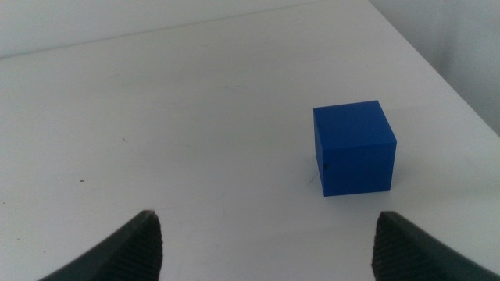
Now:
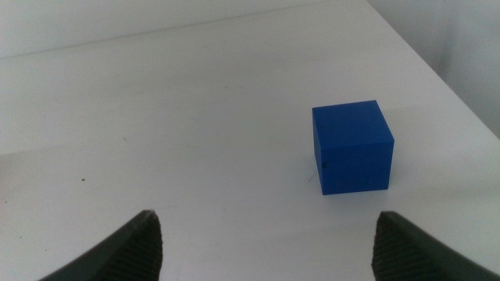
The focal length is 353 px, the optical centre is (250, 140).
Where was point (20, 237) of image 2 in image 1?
[19, 239]
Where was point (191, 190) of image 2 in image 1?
[190, 191]
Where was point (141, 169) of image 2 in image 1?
[140, 170]
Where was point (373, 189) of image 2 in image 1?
[375, 190]
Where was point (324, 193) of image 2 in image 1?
[325, 194]
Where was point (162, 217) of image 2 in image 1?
[162, 218]
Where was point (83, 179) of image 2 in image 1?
[82, 180]
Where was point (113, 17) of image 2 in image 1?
[113, 16]
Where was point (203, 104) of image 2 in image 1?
[203, 103]
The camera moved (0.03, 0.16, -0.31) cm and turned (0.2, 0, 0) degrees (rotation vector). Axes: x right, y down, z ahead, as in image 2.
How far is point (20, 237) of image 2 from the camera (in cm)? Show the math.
Same point in image 1: (19, 239)
Lens distortion: small
Without the rotation = (19, 239) rotated by (-0.2, 0, 0) degrees = (19, 240)
Parallax in y = 240 - 237 = 3 px, too small to triangulate
Depth: about 29.5 cm
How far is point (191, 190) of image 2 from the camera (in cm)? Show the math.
Same point in image 1: (190, 191)
Lens distortion: small
Without the rotation = (190, 191) rotated by (-0.2, 0, 0) degrees = (190, 192)
Parallax in y = 192 - 190 = 2 px, too small to triangulate
Depth: about 30.8 cm
